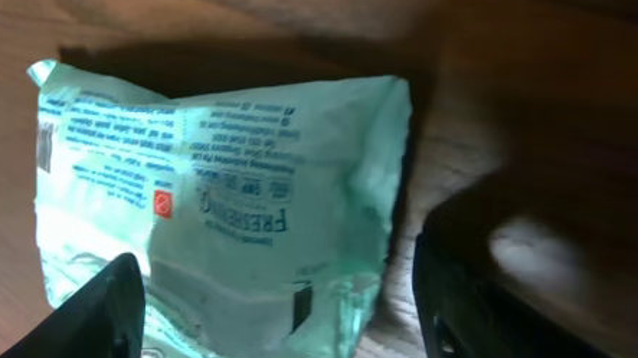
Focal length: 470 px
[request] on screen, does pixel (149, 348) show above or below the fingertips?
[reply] below
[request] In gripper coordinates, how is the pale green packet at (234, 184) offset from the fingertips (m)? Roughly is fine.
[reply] left by 0.01 m, up by 0.02 m, forward by 0.01 m
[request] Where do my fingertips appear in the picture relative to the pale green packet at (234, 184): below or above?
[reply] below
